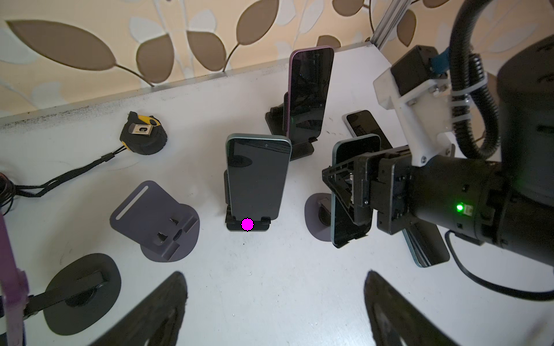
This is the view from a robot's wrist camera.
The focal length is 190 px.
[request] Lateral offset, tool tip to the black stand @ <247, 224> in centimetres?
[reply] Left: 4.4 centimeters.
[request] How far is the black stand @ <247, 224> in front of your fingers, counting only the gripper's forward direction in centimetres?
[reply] 18.4 centimeters.
